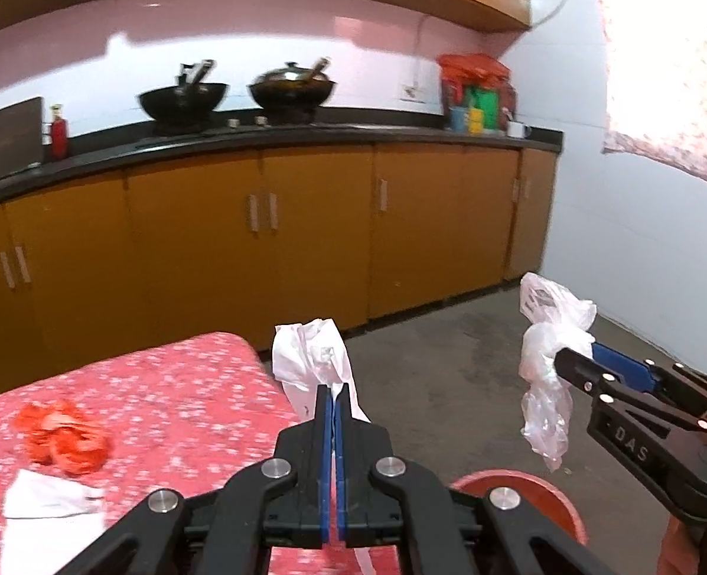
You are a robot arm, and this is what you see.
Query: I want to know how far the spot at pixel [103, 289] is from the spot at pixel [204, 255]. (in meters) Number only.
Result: 0.317
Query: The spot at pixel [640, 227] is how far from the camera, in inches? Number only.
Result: 51.0
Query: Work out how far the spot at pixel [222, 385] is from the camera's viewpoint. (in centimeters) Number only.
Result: 40.6
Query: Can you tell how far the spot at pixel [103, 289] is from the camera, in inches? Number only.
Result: 33.1
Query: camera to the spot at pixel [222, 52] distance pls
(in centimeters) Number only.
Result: 120.2
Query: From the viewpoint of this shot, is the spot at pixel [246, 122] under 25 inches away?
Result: No.
